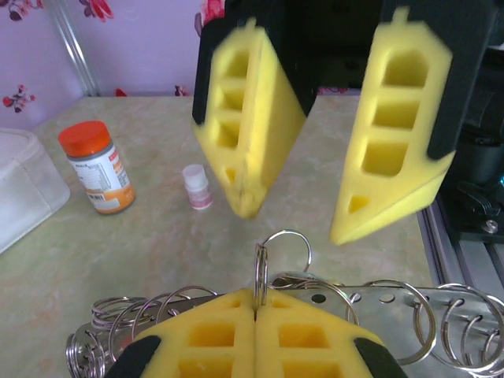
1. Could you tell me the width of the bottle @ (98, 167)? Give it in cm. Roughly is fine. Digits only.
5
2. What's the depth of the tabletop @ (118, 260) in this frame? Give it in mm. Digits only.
334
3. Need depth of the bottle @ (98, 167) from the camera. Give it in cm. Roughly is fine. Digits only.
35
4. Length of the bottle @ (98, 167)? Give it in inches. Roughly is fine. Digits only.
4
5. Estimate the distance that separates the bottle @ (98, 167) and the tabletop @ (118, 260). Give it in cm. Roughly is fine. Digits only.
11
